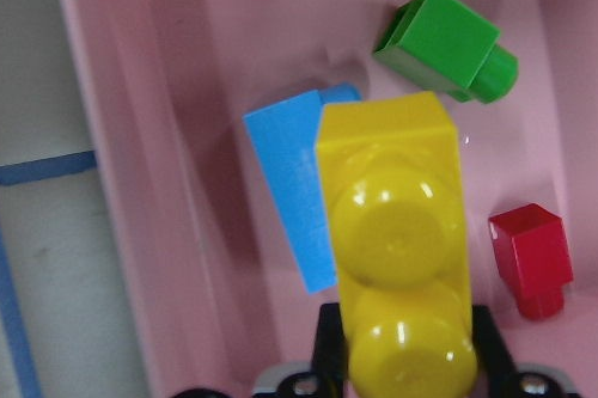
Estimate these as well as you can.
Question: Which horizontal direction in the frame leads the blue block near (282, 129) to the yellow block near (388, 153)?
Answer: right

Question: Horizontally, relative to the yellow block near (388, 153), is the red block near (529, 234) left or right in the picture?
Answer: right

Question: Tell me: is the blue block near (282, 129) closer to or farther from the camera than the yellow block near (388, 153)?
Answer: farther

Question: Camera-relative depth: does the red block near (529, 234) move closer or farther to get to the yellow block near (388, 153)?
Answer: closer

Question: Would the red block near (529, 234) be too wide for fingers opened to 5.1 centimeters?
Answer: no

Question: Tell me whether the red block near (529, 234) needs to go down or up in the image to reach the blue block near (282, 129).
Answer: up

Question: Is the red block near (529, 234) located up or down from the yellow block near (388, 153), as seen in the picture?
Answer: down

